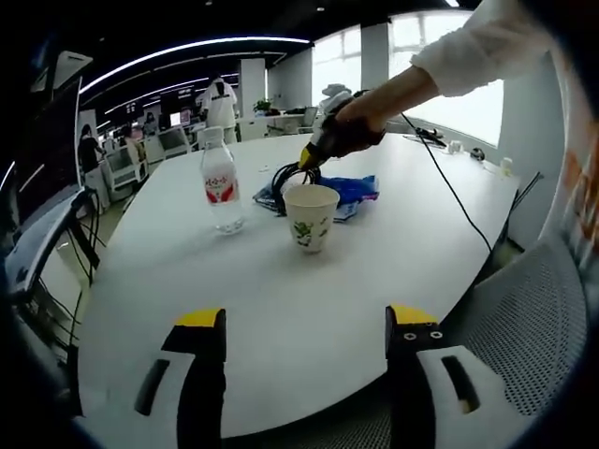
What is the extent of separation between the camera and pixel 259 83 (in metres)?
4.795

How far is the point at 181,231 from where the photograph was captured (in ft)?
1.073

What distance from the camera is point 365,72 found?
2.568 meters

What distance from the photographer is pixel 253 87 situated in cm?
477.0

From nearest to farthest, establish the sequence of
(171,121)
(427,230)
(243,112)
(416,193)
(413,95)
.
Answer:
(413,95) → (427,230) → (416,193) → (171,121) → (243,112)

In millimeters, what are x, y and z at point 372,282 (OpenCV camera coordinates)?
(87, 78, 235)

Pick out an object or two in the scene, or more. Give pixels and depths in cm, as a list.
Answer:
- cup (310,216): 24.2 cm

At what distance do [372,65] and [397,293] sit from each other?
3.581 metres

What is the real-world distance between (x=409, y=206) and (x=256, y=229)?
12.96 inches

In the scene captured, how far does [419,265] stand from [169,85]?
21.637 ft

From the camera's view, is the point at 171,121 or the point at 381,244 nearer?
the point at 381,244

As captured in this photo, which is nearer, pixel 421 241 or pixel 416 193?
pixel 421 241

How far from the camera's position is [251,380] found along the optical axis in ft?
0.445

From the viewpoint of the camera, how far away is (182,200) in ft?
1.428

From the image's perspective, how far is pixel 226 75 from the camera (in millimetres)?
4499

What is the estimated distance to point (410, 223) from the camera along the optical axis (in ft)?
1.138

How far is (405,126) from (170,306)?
2948 millimetres

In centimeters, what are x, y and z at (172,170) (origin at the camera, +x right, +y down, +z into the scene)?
(-55.2, -21.5, 66.7)
